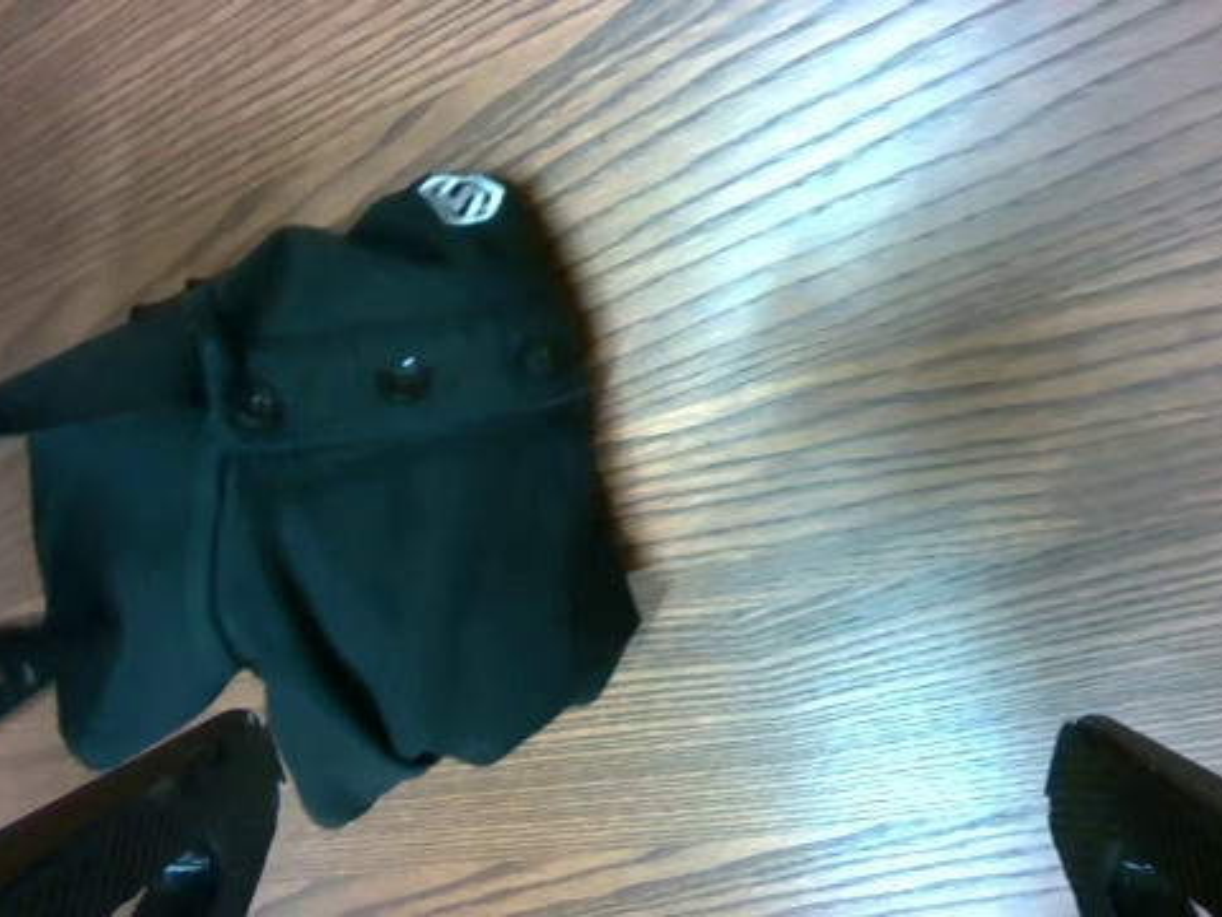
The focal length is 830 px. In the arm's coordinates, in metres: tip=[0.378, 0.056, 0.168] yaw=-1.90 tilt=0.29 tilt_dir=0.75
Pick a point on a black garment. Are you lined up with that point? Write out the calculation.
Black garment: pixel (322, 518)
Where the gripper would land: (811, 409)
Gap right in the image ≈ -0.118 m
Gap up in the image ≈ -0.018 m
Image right, in the arm's axes = (cos(yaw), sin(yaw)) = (cos(-1.90), sin(-1.90)) = (-0.323, -0.946)
Image up, in the arm's axes = (-sin(yaw), cos(yaw)) = (0.946, -0.323)
Move = gap right × image right + gap up × image up = -0.118 × (-0.323, -0.946) + (-0.018) × (0.946, -0.323) = (0.021, 0.117) m
New position = tip + move = (0.378, 0.056) + (0.021, 0.117) = (0.399, 0.173) m
Length of the move = √(0.021² + 0.117²) = 0.119 m
Lined up (within 0.02 m)? 0.119 ≥ 0.02, so no
